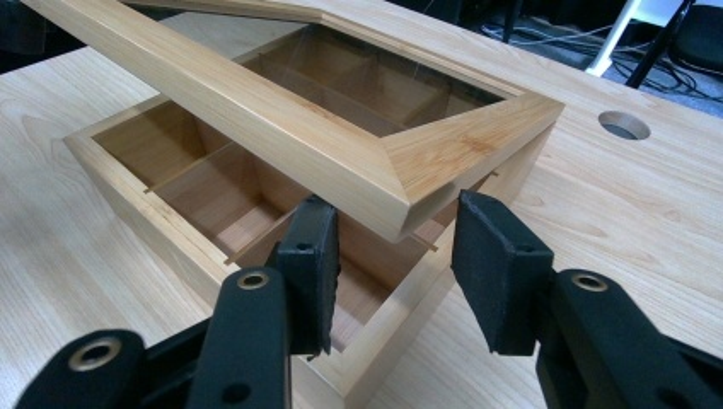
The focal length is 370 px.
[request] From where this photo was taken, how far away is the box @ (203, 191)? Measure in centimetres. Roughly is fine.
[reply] 23 cm, roughly.
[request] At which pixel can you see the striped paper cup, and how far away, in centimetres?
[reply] This image doesn't seem to have a striped paper cup in it.
